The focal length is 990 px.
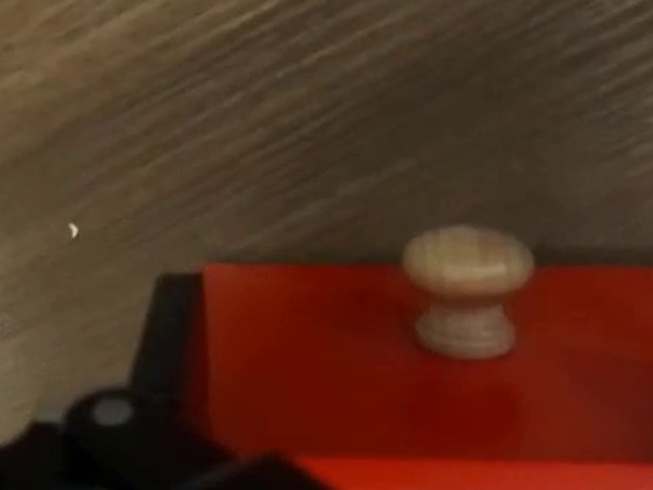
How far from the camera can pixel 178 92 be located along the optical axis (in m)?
0.218

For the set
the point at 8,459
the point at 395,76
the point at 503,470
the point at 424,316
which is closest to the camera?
the point at 8,459

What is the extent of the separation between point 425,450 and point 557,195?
9.2 centimetres

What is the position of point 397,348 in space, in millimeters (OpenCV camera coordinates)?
(13, 19, 187)

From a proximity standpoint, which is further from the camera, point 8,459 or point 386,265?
point 386,265

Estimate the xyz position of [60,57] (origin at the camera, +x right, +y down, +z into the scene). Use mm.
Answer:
(-59, -42, 217)

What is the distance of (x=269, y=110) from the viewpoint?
0.219m

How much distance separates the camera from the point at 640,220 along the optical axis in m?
0.225

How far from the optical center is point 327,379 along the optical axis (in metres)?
0.174

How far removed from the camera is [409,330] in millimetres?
195

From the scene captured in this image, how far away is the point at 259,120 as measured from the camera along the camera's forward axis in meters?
0.220

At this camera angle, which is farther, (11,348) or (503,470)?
(11,348)

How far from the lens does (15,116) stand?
22.2 centimetres

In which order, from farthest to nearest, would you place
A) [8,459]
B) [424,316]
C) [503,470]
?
[424,316] > [503,470] > [8,459]

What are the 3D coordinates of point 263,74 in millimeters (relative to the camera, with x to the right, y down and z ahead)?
(-14, -38, 216)

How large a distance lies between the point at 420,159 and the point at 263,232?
4.0 cm

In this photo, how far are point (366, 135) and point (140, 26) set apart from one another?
0.180ft

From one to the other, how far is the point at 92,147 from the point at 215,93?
31 mm

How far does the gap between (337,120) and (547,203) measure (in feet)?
0.168

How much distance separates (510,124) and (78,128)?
0.318 feet

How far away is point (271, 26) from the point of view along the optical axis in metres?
0.212

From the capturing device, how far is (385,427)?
0.158 meters
